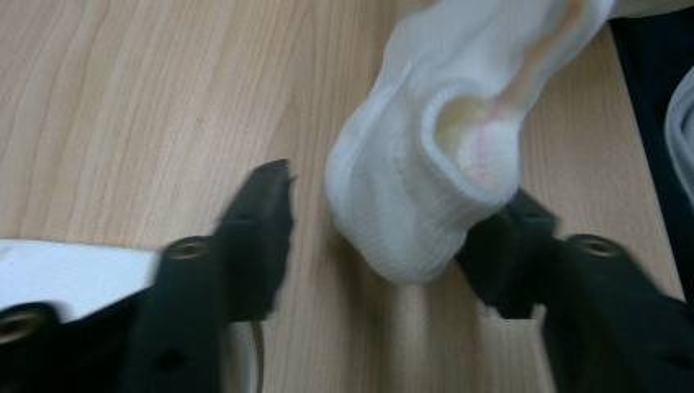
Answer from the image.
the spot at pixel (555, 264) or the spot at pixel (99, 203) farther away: spot at pixel (99, 203)
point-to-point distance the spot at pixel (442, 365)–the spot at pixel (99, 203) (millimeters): 135
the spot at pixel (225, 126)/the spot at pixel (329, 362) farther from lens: spot at pixel (225, 126)
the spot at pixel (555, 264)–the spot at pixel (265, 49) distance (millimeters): 138
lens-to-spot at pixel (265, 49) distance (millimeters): 154
